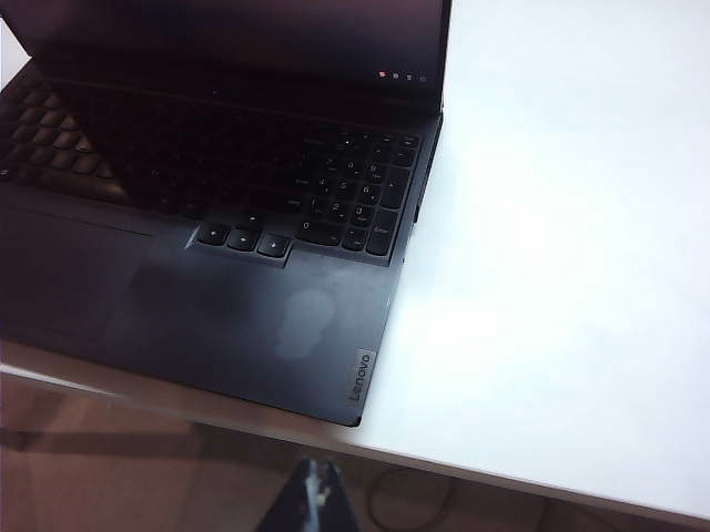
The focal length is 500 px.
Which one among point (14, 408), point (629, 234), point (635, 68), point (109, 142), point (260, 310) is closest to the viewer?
point (260, 310)

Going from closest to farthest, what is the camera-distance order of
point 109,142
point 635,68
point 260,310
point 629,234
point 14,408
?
point 260,310
point 629,234
point 109,142
point 635,68
point 14,408

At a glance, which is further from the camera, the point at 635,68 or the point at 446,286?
the point at 635,68

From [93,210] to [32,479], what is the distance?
0.931 meters

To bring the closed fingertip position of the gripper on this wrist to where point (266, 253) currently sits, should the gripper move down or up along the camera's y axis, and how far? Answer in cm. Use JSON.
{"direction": "up", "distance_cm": 4.4}

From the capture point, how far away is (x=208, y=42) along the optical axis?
37.1 centimetres

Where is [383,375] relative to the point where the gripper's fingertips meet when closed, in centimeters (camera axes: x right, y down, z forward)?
(2.1, 2.6, 19.3)

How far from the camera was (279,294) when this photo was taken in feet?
0.974

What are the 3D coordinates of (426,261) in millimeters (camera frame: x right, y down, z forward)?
(43, -2, 329)

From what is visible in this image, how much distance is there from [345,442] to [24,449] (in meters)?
1.054

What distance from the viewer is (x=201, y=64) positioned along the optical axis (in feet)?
1.282

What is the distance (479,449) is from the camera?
266 millimetres

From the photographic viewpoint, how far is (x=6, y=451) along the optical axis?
3.370ft

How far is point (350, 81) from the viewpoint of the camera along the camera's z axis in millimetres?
368

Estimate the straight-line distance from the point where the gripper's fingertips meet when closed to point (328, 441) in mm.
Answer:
187

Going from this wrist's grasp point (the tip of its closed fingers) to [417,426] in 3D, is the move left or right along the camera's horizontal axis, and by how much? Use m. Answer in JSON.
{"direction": "right", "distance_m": 0.039}

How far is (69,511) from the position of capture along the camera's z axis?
96.1 cm

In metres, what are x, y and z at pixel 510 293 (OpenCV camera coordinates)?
(0.093, 0.018, 0.314)

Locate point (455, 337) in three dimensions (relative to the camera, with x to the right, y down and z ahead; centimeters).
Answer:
(5.6, 4.4, 30.0)

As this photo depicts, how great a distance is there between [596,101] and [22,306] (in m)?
0.429

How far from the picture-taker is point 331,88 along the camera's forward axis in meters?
0.377

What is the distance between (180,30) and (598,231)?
32.5 centimetres

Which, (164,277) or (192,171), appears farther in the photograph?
(192,171)

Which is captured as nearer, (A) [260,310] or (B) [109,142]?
(A) [260,310]

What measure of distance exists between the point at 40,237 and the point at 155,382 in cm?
12.9

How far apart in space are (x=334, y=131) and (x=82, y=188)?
0.179 metres

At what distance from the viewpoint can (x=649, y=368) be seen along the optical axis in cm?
28.4
